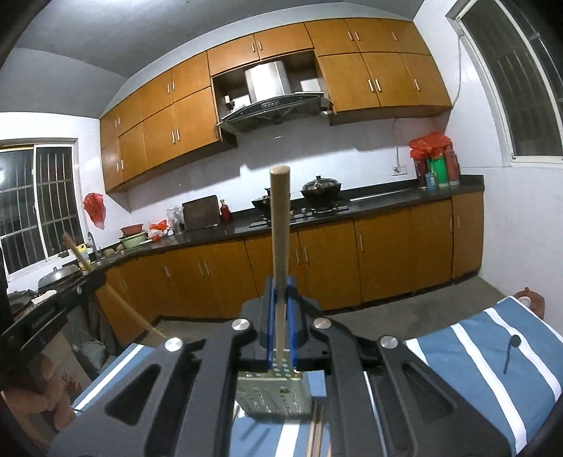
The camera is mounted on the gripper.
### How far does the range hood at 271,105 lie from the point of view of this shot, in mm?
1421 millimetres.

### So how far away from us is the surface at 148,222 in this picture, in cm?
230 centimetres.

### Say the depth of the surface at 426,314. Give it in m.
1.19 metres.

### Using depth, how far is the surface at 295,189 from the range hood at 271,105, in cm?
80 centimetres.

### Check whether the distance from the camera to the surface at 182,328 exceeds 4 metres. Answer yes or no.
No.

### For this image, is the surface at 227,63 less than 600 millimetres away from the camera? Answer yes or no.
No.

